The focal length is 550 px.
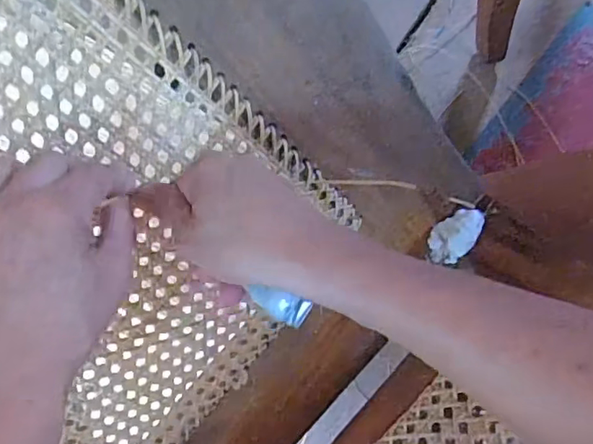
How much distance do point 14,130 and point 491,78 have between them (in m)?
0.69

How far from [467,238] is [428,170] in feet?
0.22

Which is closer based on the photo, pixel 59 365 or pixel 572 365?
pixel 572 365

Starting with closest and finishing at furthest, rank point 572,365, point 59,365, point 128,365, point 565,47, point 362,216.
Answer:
point 572,365
point 59,365
point 128,365
point 362,216
point 565,47

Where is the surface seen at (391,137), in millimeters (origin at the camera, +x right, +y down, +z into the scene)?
(73, -65, 424)

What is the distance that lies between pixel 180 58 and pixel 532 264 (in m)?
0.30

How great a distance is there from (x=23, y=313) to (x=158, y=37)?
17.2 centimetres

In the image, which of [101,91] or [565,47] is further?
[565,47]

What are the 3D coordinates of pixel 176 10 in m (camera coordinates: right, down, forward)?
(-0.071, -0.125, 0.323)

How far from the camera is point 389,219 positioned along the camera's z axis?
1.504ft

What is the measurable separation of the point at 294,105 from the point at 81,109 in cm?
13.9

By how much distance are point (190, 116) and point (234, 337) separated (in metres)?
0.18

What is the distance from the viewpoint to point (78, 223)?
268 millimetres

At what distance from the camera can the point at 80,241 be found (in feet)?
0.88

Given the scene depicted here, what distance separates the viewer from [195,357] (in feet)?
1.38

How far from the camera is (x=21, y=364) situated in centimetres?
24.8

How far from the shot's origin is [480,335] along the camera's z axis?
0.787 ft

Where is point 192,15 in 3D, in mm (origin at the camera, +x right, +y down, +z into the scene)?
(-62, -124, 329)

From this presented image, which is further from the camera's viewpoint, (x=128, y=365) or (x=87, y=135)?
(x=128, y=365)

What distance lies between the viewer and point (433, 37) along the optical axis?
834mm

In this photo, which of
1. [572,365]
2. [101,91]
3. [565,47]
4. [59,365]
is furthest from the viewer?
[565,47]

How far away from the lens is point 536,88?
80.4 cm

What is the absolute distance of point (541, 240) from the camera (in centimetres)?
42.4
